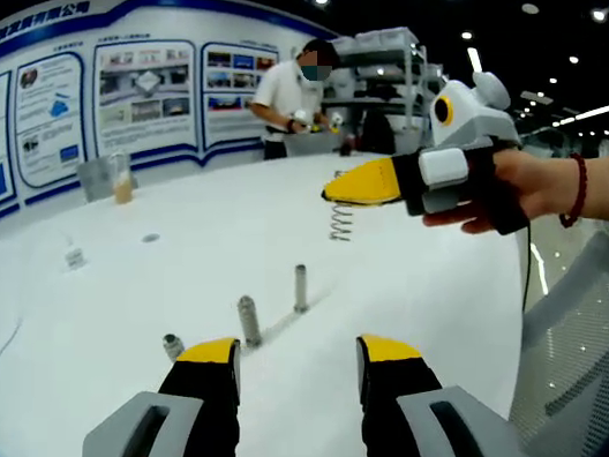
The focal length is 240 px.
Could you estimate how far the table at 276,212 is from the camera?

1.8 ft

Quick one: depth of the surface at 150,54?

4.5 ft

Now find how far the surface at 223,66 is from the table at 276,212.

7.2 ft

